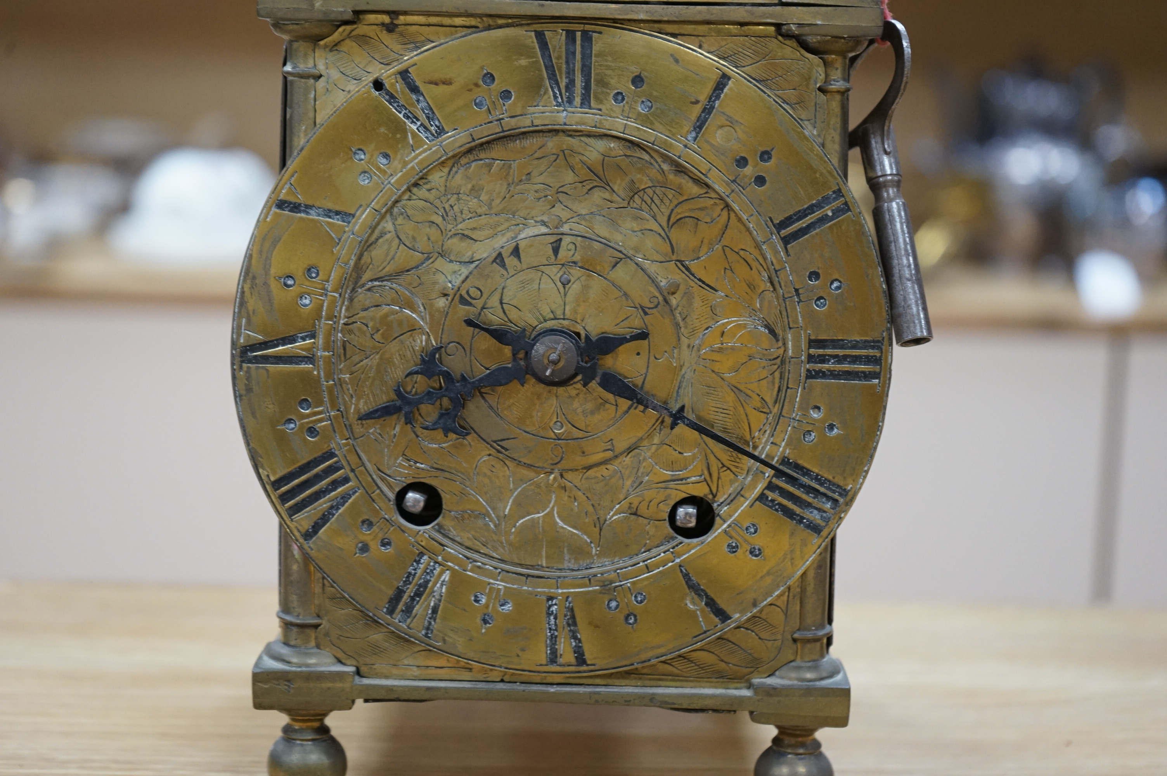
The camera sees the brass clock dial at (561, 349) at a depth of 45.5 cm.
The distance between the lens and the spot at pixel (509, 493) is 46.6 cm.
distance from the brass clock dial at (561, 349) to the pierced steel hand at (502, 373) is roughly 1.6 cm
The photo places the pierced steel hand at (502, 373) at a depth of 45.7 cm.
Measured from the camera, the spot at pixel (514, 143) is 45.6 cm away.
The spot at pixel (509, 493) lies at a distance from the spot at pixel (714, 116) of about 10.6 cm.
The camera is separated from the spot at pixel (714, 116) by 45.5 cm.
